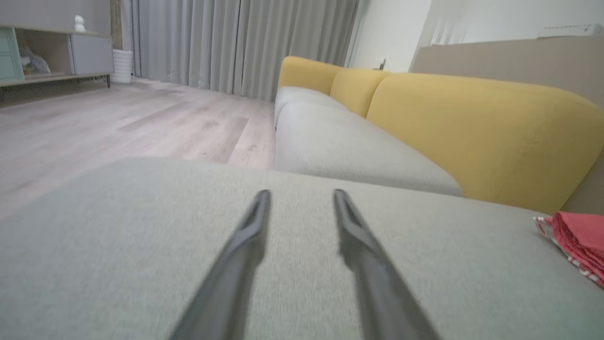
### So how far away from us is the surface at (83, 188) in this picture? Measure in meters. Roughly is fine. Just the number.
0.29

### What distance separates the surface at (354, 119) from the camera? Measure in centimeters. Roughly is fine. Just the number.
125

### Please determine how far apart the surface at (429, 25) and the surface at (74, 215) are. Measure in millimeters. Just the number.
2129

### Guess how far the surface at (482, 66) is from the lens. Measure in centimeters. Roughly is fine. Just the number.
112

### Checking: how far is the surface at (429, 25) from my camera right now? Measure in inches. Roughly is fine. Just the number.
63

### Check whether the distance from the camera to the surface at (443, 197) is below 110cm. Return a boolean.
True

